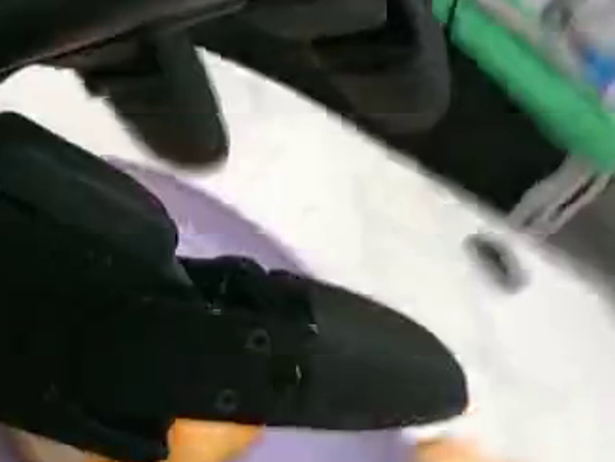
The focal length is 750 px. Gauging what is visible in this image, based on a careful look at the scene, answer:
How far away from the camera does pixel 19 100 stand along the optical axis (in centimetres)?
36.7

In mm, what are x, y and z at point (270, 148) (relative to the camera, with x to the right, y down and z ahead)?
(-25, -57, 504)

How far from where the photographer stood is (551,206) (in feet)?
3.03

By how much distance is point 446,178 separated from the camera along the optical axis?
0.90 m

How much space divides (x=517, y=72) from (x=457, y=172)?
0.14 meters

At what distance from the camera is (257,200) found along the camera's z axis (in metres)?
0.44

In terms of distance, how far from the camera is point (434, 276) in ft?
1.70

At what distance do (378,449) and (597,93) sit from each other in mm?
704

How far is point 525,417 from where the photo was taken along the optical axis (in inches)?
18.00

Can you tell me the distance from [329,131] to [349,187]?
7.7 centimetres

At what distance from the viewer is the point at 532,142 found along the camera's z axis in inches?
34.53

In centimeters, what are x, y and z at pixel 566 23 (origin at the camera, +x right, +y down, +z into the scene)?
(49.1, -39.5, 138.1)

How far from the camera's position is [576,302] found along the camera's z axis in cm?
67.1

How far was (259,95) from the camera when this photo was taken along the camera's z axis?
1.839ft

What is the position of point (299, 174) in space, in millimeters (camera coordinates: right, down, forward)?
(-6, -39, 501)

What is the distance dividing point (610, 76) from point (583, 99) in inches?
15.41
